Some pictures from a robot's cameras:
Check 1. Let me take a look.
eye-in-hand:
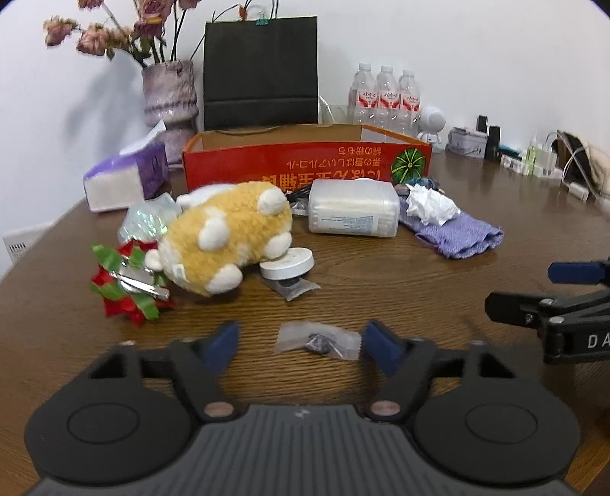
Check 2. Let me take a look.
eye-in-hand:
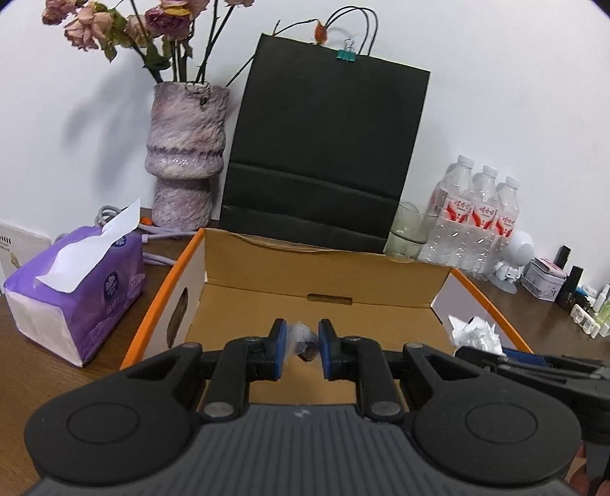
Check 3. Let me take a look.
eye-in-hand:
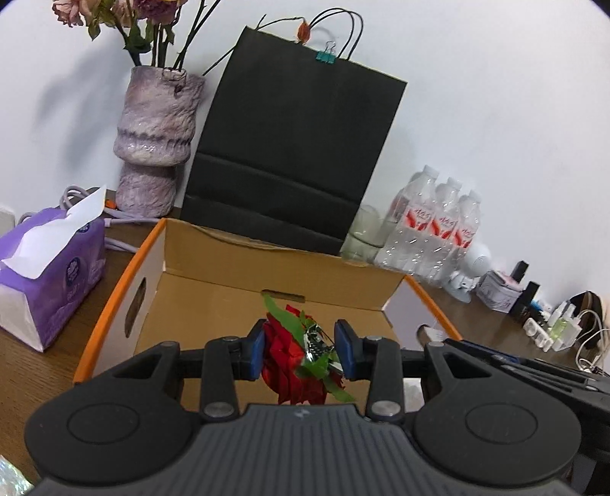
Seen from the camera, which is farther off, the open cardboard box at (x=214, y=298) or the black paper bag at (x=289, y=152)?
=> The black paper bag
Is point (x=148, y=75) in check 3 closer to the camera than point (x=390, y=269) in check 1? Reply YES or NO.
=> NO
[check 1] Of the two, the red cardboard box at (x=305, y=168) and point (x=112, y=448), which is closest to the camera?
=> Point (x=112, y=448)
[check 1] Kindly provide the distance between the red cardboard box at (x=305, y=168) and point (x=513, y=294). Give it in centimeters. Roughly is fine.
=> 26 cm
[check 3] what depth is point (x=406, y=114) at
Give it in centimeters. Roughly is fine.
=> 46 cm
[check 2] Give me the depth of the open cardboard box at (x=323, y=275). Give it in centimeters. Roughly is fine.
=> 34 cm
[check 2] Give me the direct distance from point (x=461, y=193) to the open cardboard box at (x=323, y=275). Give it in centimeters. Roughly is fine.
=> 31 cm
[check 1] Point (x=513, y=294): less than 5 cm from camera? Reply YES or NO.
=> NO
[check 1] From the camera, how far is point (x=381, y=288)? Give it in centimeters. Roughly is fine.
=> 21 cm
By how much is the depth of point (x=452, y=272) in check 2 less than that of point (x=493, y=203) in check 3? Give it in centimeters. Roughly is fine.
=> 20 cm
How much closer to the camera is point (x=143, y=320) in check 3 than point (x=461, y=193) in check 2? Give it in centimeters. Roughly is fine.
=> 21 cm
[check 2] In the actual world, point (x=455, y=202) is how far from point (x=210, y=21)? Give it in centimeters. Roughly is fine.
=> 55 cm
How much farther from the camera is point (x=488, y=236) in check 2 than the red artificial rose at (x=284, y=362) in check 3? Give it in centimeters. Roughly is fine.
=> 35 cm
